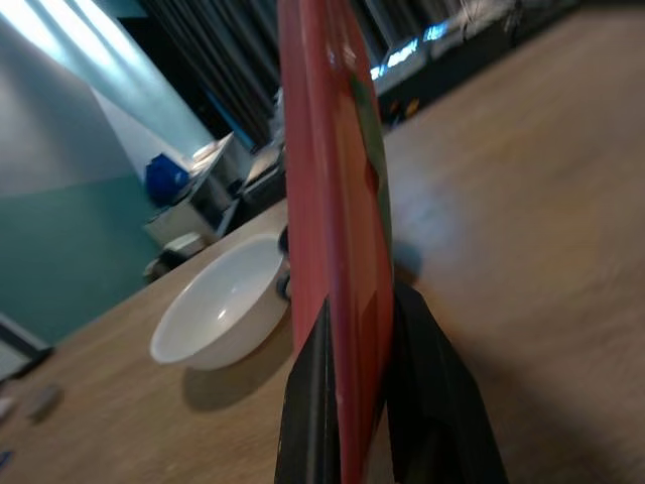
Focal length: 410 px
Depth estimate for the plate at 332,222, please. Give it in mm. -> approx. 65 millimeters
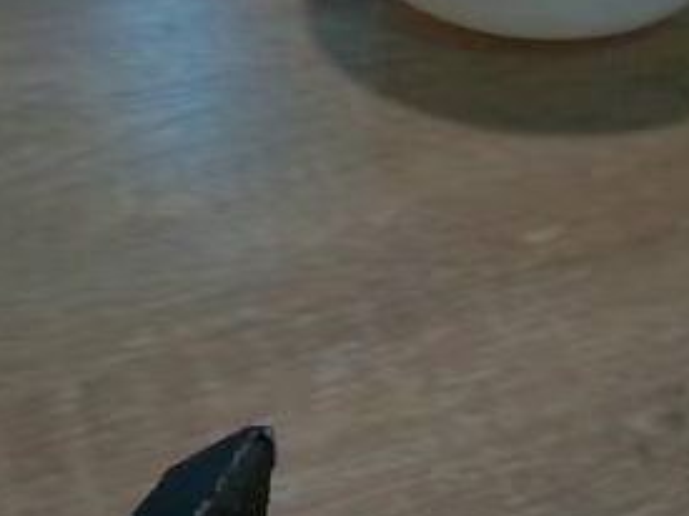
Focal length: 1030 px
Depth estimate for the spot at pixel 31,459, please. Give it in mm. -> approx. 214 millimeters
